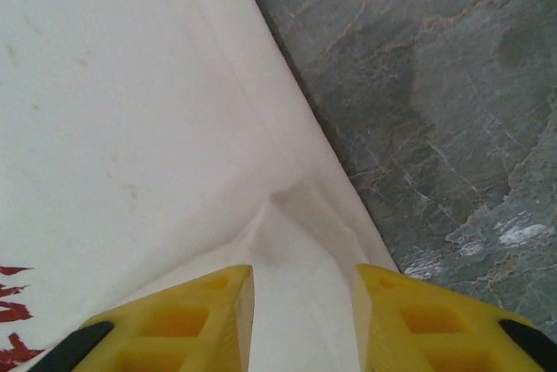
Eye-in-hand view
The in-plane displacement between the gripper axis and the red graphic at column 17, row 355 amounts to 154 millimetres to the left and 117 millimetres down.
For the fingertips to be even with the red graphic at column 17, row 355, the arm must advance 59 millimetres.
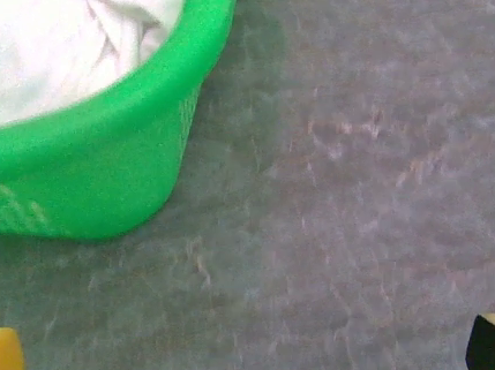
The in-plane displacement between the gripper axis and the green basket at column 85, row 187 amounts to 53 millimetres to the left and 2 millimetres up.
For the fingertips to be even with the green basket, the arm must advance 63 millimetres.
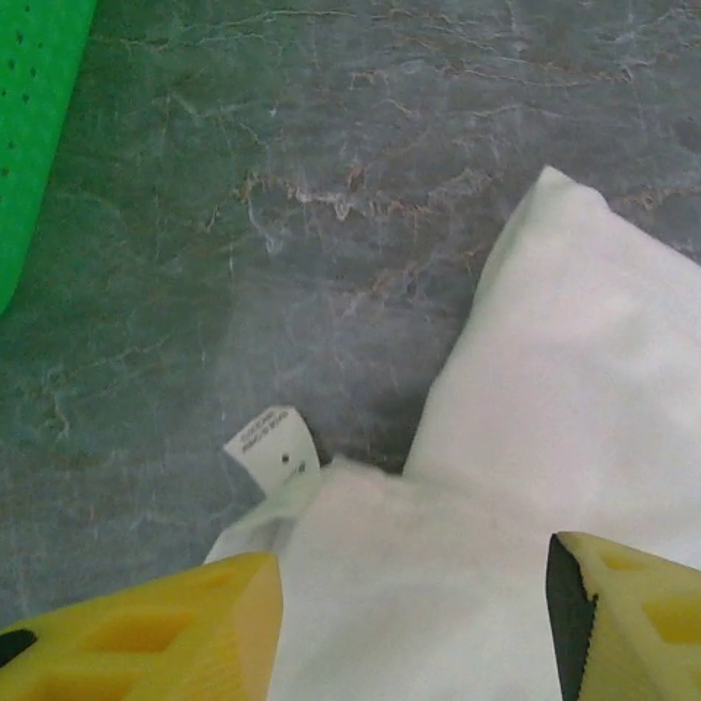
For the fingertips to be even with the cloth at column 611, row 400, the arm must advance 60 millimetres.
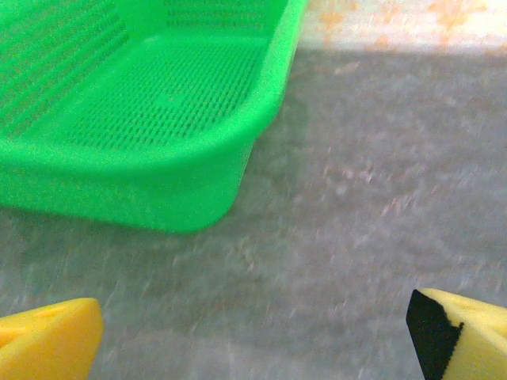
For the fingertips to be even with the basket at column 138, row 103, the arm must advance 252 millimetres.
